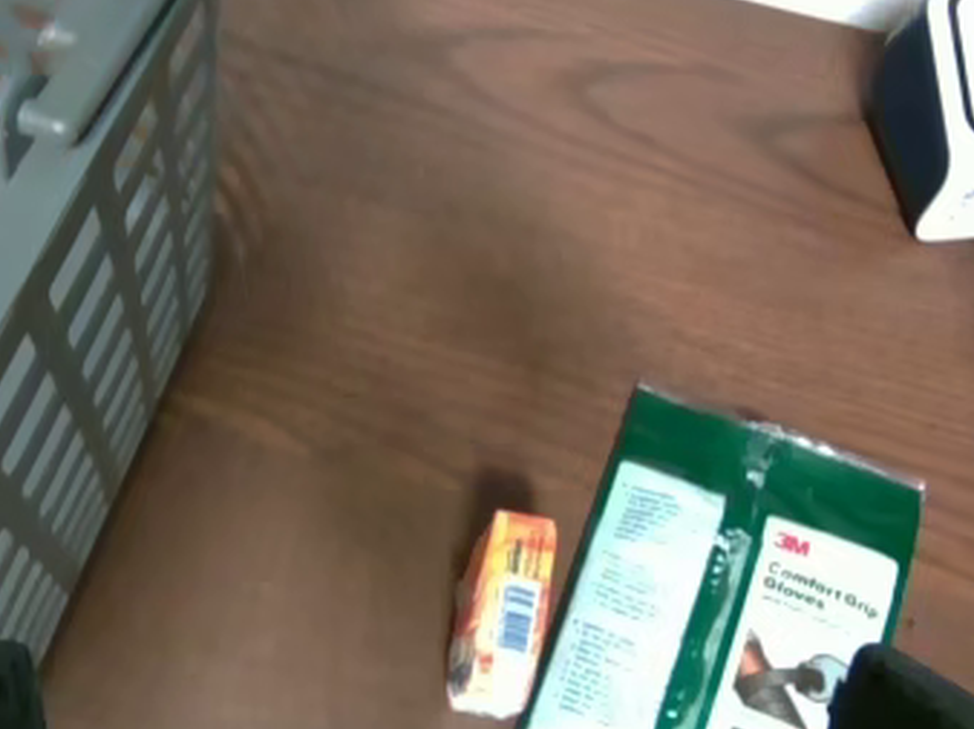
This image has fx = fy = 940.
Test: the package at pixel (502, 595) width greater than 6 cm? No.
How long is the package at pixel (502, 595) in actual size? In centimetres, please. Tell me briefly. I'd put the package at pixel (502, 595) at 7.7 cm.
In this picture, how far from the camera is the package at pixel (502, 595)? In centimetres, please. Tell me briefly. 36.3 cm.
